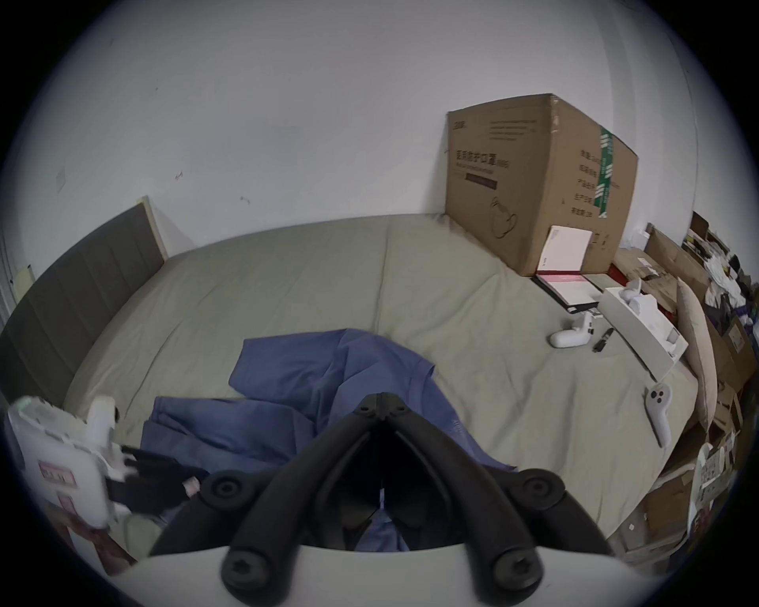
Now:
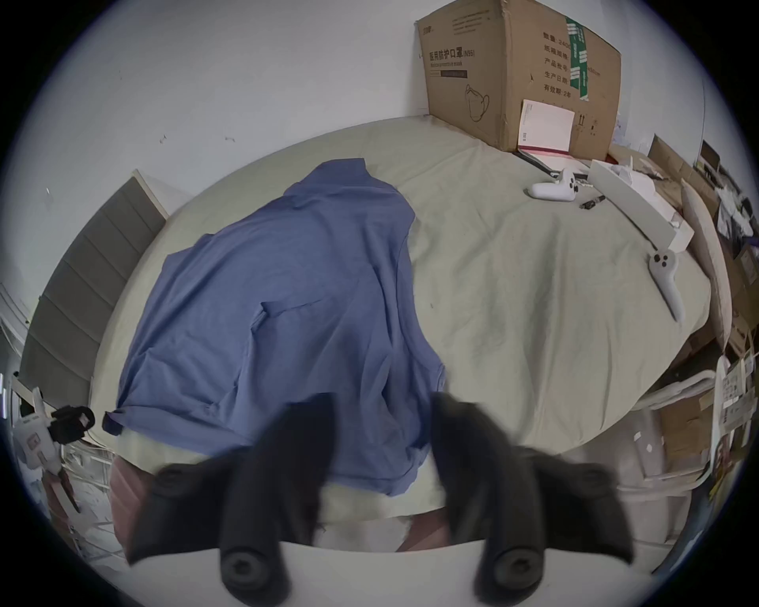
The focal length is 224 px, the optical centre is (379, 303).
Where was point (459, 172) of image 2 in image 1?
[488, 314]
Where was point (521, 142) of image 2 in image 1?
[540, 267]
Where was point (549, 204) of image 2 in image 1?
[568, 353]
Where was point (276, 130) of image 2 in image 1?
[293, 204]
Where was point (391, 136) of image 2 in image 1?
[412, 243]
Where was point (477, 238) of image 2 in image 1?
[508, 411]
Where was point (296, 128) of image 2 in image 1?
[313, 207]
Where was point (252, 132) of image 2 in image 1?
[268, 200]
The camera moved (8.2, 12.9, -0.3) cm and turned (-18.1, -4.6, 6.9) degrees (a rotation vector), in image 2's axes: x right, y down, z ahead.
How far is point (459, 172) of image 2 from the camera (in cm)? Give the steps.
In image 1: (488, 314)
Lens distortion: too large to triangulate
Estimated depth ≈ 38.3 cm
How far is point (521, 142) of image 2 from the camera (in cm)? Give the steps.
In image 1: (540, 267)
Lens distortion: too large to triangulate
Estimated depth ≈ 42.8 cm
